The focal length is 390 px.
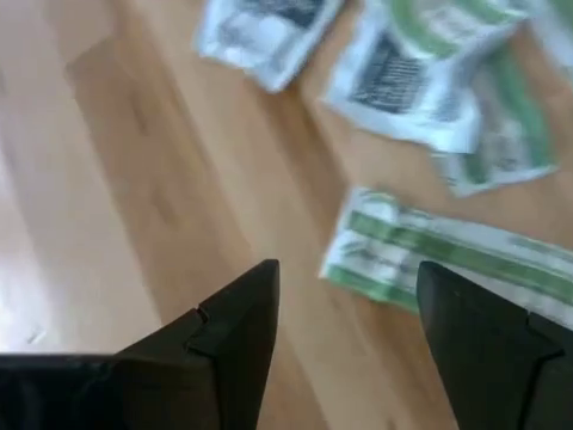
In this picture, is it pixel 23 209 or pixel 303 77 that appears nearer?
pixel 303 77

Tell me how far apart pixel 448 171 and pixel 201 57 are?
0.342 ft

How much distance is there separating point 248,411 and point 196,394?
3.0 cm

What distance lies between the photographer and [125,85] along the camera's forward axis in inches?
6.49

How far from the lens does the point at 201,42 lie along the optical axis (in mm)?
157

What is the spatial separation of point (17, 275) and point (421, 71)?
0.178 metres

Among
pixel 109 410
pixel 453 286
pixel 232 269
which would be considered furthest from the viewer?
pixel 232 269

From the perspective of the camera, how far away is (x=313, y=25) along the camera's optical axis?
143 mm

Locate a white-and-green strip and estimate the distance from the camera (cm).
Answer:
(469, 253), 11.8 cm

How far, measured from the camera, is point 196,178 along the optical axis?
0.150 metres

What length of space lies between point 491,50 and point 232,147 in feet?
0.313

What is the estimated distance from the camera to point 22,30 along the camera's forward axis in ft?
0.606

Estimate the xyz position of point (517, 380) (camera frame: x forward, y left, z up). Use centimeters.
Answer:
(6.0, -3.8, -2.7)

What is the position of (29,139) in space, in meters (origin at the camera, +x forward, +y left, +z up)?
(0.176, 0.111, 0.033)

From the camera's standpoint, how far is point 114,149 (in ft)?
0.533

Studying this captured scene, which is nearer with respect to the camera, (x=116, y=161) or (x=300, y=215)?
(x=300, y=215)

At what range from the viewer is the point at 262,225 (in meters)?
0.140

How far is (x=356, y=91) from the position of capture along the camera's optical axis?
13.5 cm
